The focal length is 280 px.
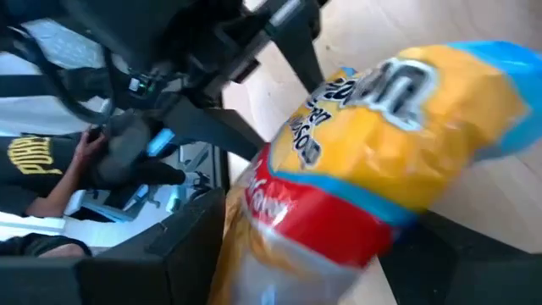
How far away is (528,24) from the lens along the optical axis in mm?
122

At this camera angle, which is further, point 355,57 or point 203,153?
point 203,153

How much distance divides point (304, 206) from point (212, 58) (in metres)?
0.11

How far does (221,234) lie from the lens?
91 millimetres

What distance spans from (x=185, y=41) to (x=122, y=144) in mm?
68

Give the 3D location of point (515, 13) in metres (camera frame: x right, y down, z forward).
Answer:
(0.114, -0.065, 0.127)

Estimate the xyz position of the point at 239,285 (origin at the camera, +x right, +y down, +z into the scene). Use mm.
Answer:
(-9, 37, 78)

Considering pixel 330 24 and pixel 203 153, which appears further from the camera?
pixel 203 153

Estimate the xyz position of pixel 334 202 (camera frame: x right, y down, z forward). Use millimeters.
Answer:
(15, 11, 65)

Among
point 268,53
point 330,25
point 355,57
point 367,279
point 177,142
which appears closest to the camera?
point 367,279

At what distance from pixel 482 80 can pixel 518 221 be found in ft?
0.26

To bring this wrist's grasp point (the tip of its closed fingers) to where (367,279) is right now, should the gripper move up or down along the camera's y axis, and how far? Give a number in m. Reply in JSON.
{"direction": "down", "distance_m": 0.044}

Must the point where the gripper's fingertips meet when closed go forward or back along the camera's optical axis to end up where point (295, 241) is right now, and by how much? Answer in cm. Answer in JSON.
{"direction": "back", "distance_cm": 4.2}

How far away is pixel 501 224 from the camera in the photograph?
106mm

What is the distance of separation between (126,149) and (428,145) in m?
0.15

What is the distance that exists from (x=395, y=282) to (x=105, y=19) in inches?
5.49

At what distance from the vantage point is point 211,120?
153 millimetres

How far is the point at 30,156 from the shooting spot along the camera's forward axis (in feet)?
4.10

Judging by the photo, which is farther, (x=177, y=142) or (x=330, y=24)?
(x=330, y=24)

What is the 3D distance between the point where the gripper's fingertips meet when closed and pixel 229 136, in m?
0.07

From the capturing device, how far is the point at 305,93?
223 mm

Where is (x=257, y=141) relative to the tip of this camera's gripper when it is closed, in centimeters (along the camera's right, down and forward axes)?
(-1.9, -2.6, 5.6)

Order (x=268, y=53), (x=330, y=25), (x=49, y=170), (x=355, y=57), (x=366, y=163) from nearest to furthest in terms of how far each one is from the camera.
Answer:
1. (x=366, y=163)
2. (x=355, y=57)
3. (x=330, y=25)
4. (x=268, y=53)
5. (x=49, y=170)

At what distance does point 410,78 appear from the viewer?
2.59 inches

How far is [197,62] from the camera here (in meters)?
0.15

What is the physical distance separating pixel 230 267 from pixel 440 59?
0.08 meters

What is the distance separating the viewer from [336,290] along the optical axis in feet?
0.23
